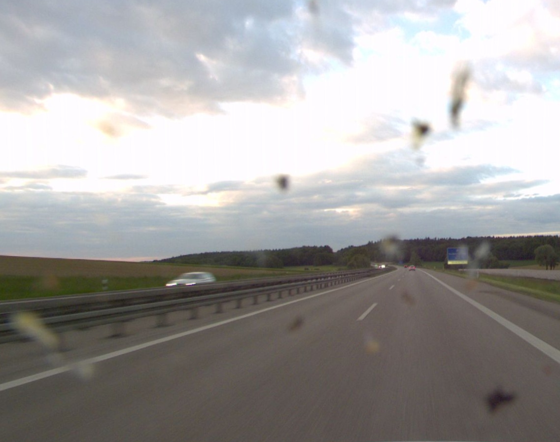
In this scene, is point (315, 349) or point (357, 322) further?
point (357, 322)

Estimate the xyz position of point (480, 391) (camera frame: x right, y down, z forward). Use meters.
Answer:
(2.33, 1.98, 5.11)

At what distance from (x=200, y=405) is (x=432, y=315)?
9.50 meters

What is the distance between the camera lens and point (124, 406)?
5811mm

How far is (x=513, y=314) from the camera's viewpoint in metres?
12.4

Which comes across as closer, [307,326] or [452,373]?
[452,373]

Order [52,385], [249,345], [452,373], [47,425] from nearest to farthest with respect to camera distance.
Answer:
[47,425], [452,373], [52,385], [249,345]

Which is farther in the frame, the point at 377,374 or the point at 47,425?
the point at 377,374

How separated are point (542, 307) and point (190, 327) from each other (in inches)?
422

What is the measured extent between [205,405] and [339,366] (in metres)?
2.21

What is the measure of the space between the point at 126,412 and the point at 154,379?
1455mm

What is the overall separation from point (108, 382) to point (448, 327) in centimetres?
687

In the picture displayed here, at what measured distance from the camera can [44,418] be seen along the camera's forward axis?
5.59 metres

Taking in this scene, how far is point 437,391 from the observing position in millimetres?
5331

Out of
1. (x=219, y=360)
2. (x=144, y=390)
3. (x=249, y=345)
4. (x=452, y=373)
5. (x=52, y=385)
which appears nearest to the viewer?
(x=452, y=373)

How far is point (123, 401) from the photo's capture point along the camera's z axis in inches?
235

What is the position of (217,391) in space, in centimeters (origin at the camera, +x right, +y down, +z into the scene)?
(-70, 206, 612)

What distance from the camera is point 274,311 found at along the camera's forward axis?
687 inches

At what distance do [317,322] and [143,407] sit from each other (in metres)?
7.87

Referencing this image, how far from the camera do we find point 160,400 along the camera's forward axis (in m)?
5.95

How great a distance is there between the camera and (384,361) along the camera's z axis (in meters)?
7.14

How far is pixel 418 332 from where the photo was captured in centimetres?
1001

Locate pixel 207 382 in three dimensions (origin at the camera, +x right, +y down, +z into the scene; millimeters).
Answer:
(-890, 2139, 6702)
